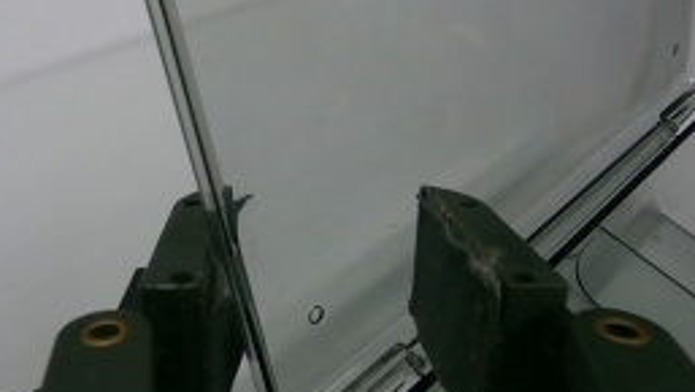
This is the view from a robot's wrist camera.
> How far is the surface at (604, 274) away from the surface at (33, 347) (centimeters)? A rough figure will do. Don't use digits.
seventeen centimetres
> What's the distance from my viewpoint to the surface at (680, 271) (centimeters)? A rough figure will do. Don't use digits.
twenty-one centimetres
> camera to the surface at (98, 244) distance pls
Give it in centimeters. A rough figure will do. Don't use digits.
sixteen centimetres
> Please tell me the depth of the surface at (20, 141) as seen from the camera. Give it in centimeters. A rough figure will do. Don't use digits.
eighteen centimetres
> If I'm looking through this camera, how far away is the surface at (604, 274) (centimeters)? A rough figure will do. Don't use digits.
twenty centimetres
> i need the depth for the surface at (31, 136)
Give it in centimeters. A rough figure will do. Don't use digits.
eighteen centimetres
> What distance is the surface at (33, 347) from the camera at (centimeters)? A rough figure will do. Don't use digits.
fourteen centimetres
